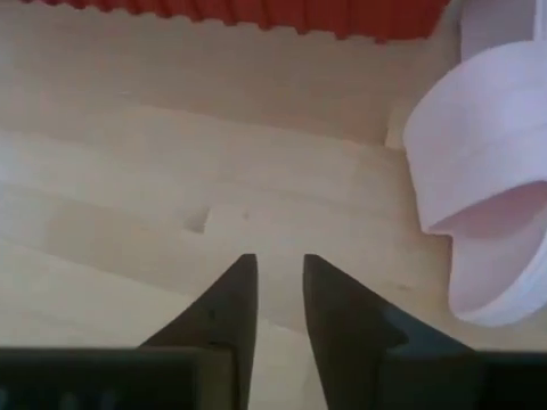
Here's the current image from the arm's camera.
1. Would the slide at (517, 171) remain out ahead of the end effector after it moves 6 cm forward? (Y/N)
Y
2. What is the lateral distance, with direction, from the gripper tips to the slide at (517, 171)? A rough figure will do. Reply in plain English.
I need to move sideways to line up with the slide at (517, 171), and the move is 12 cm to the right.
